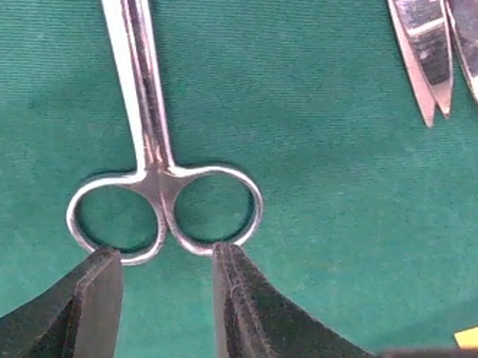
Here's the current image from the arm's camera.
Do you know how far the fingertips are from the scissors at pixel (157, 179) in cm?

2.1 cm

